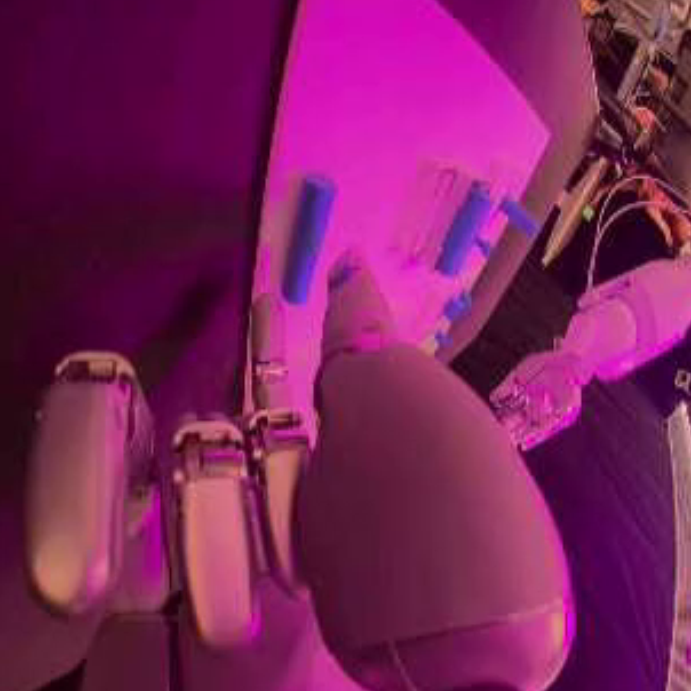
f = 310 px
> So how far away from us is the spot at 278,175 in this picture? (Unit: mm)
Around 117 millimetres.
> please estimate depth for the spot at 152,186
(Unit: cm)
Looks like 8.4 centimetres.
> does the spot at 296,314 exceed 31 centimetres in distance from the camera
No.
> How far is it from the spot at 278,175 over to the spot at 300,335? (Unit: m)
0.094 metres or so.
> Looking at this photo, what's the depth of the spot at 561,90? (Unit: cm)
Roughly 27.5 centimetres.
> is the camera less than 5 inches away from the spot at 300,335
No.
